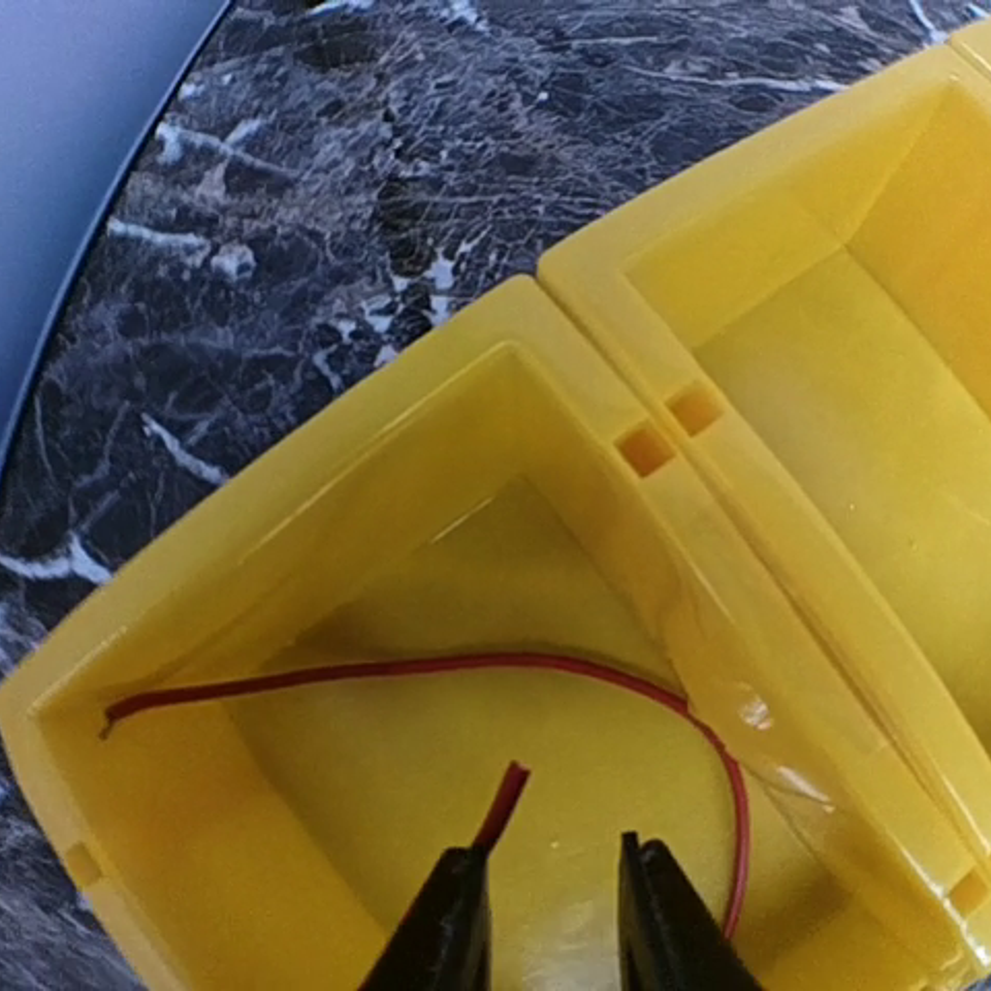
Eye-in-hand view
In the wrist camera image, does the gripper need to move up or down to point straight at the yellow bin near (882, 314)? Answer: Up
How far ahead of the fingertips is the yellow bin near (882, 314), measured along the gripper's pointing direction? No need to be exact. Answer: Approx. 130 mm
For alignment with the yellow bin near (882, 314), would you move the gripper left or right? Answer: Right
